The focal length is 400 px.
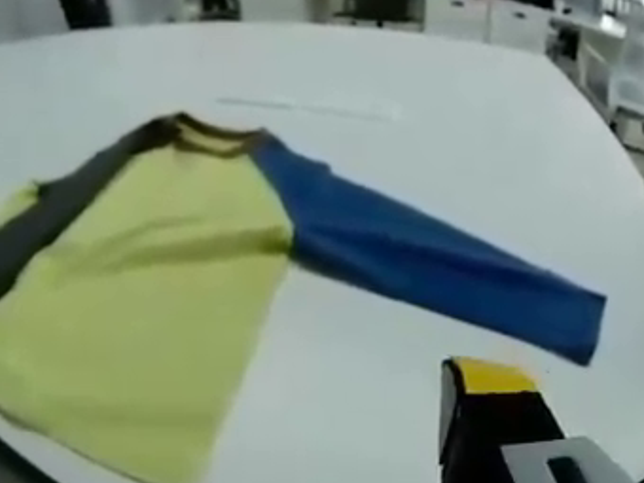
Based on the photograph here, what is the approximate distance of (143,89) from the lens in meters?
0.67

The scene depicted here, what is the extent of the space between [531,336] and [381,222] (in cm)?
18.2

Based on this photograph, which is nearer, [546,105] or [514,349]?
[514,349]

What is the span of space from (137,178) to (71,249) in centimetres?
13.5

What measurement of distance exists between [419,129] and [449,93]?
0.598ft

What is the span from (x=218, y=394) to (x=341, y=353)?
93mm

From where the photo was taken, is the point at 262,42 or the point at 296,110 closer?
the point at 296,110

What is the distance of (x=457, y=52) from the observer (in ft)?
2.93

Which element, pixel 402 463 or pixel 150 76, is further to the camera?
pixel 150 76

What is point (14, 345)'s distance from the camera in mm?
248

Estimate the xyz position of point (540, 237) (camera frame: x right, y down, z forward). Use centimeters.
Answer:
(24.2, 0.4, 39.3)

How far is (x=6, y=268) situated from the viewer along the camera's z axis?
296 mm

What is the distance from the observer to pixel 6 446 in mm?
196

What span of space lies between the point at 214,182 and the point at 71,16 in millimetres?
2425

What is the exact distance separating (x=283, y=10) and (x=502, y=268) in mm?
2407

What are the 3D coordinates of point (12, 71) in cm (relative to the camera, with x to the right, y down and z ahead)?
(-91.5, -51.2, 86.6)

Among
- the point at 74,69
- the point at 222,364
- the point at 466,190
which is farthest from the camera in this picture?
the point at 74,69

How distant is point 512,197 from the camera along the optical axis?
1.458ft

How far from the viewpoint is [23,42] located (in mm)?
1213

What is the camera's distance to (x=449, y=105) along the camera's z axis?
2.091 feet

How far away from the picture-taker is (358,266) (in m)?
0.34

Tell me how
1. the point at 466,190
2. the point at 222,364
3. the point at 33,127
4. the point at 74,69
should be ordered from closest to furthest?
1. the point at 222,364
2. the point at 466,190
3. the point at 33,127
4. the point at 74,69

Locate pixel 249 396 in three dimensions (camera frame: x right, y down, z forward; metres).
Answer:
(-0.044, 0.107, 0.259)
